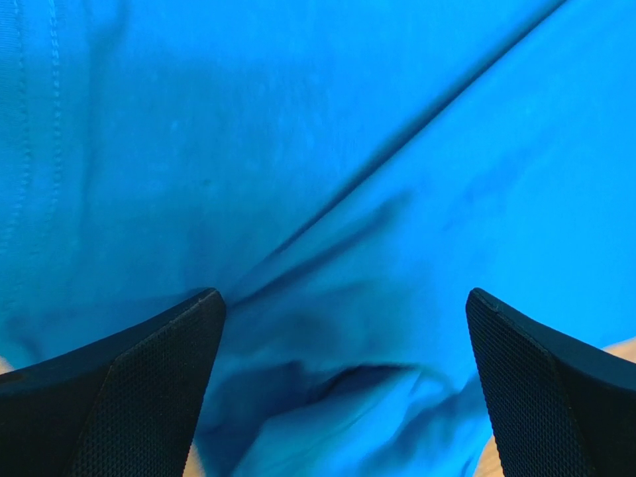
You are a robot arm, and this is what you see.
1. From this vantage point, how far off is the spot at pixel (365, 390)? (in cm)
19.6 cm.
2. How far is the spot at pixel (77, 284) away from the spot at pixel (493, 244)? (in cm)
18.0 cm.
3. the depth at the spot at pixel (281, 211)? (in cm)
16.5 cm.
